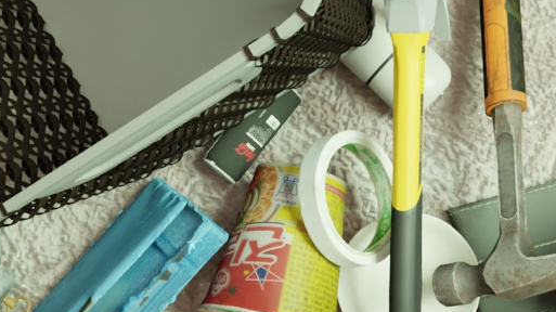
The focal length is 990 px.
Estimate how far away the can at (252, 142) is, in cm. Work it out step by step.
Opposite edges: (291, 89), (220, 176)
Real span: about 8.3 cm
Span in pixels = sqrt((291 - 220)^2 + (176 - 89)^2) = 112 px
Depth = focal length * real span / span in pixels = 990 * 8.3 / 112 = 73.4 cm
